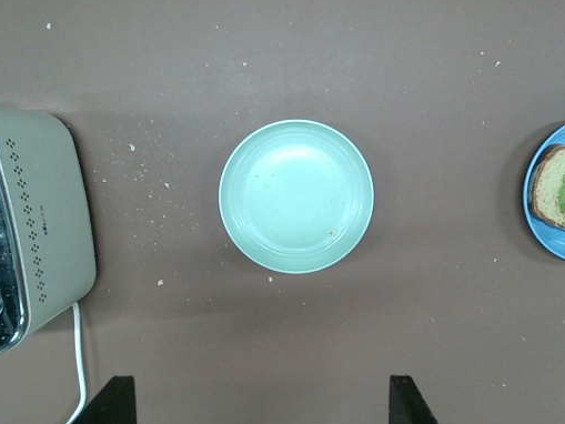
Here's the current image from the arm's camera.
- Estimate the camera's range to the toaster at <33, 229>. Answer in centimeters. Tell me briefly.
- The toaster at <33, 229> is at a depth of 43.4 centimeters.
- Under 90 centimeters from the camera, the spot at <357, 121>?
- Yes.
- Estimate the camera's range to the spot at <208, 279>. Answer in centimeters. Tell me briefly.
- The estimated depth of the spot at <208, 279> from the camera is 59.0 centimeters.
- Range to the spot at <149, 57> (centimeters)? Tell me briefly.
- In camera coordinates, the spot at <149, 57> has a depth of 54.9 centimeters.
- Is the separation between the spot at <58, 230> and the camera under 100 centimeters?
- Yes.
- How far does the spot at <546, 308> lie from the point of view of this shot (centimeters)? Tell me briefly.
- In this image, the depth of the spot at <546, 308> is roughly 59.3 centimeters.
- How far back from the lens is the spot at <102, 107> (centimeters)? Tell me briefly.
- Along the camera's viewing axis, the spot at <102, 107> is 55.8 centimeters out.
